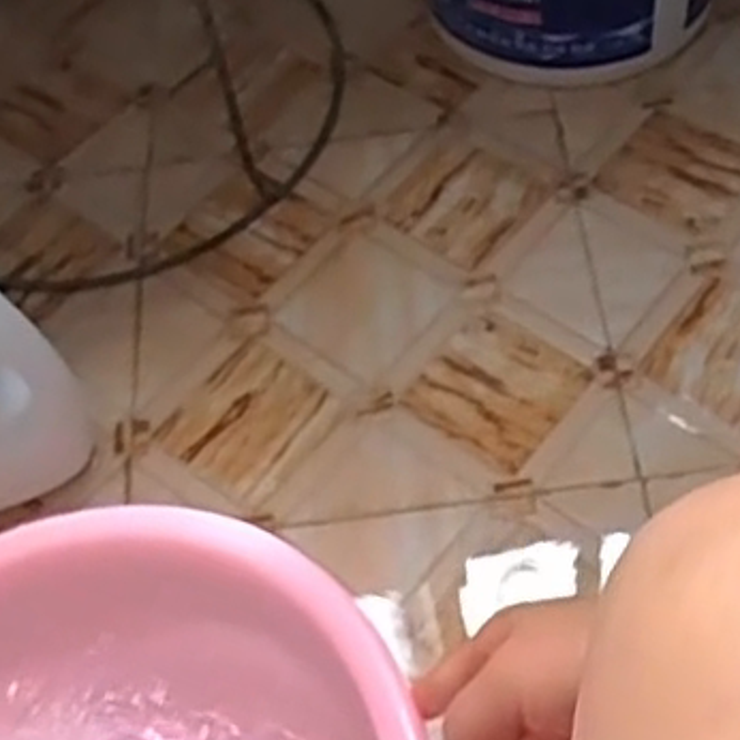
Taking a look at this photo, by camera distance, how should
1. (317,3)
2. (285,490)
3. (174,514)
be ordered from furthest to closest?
(317,3) > (285,490) > (174,514)

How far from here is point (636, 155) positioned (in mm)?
830

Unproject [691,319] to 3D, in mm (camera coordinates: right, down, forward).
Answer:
(201, -32, 766)

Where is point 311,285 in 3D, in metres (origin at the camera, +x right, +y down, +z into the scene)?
(-0.038, -0.056, 0.813)

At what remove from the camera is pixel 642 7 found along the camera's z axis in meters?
0.821

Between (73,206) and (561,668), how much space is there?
576mm

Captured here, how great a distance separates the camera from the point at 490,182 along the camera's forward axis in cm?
84.2

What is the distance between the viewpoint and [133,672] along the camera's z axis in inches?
25.43

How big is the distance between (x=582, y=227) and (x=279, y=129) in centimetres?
23.2

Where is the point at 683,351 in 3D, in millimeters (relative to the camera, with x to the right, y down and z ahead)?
(191, -12, 752)

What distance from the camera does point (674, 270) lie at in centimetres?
78.6

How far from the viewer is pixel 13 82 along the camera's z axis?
0.948 metres

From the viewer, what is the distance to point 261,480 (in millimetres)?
742

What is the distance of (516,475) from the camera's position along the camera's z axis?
729 millimetres

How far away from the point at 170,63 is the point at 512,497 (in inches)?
17.46

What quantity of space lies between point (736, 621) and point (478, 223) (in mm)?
643

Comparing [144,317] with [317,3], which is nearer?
[144,317]

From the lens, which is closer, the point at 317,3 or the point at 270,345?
the point at 270,345

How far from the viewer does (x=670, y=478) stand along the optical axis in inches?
28.04

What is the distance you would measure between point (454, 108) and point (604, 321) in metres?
0.209

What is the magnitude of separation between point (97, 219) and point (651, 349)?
0.387m

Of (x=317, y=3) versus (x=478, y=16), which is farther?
(x=317, y=3)

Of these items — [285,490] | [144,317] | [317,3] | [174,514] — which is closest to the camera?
[174,514]
